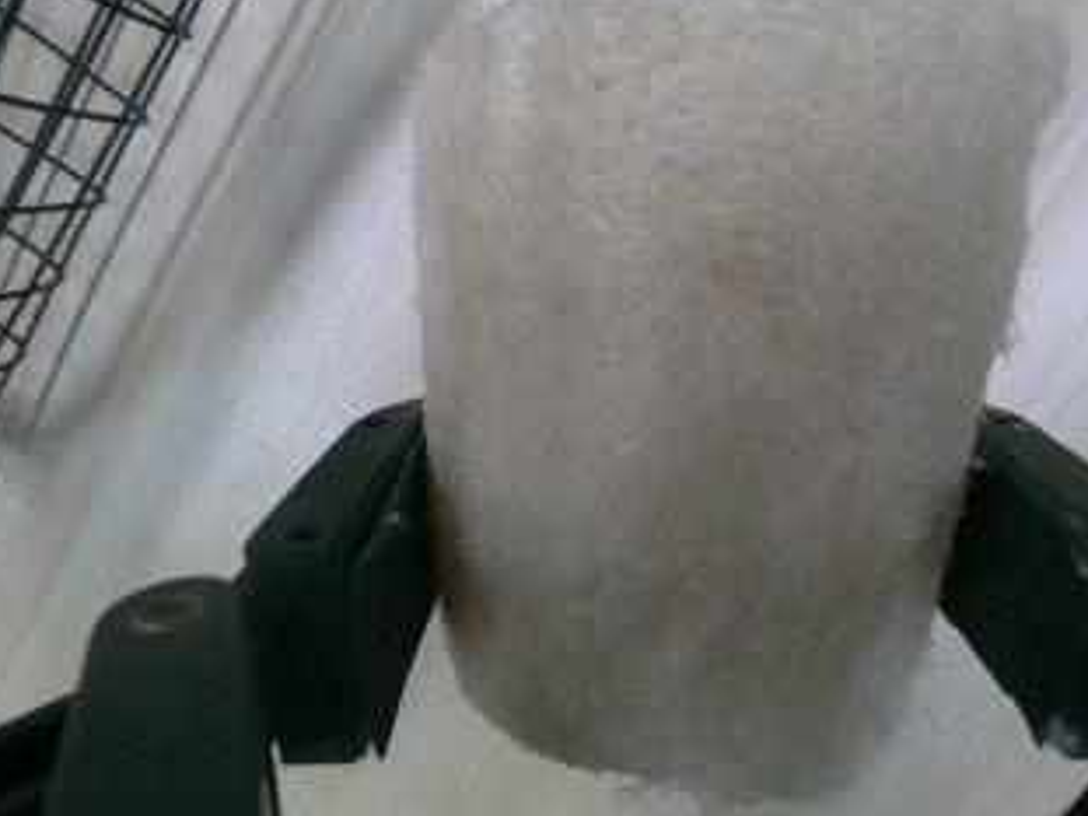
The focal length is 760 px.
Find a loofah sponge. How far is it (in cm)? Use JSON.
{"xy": [725, 155], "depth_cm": 5.6}
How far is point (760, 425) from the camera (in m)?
0.063
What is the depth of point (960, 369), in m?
0.066
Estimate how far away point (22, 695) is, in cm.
13.3
